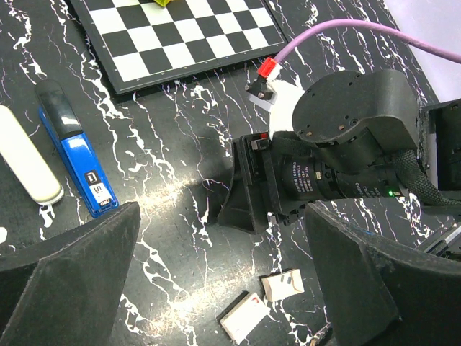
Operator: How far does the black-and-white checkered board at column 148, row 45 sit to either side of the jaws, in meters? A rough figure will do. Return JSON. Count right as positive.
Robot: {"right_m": -0.10}
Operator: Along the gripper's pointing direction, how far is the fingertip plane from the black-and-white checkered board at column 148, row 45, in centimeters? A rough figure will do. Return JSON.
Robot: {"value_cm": 30}
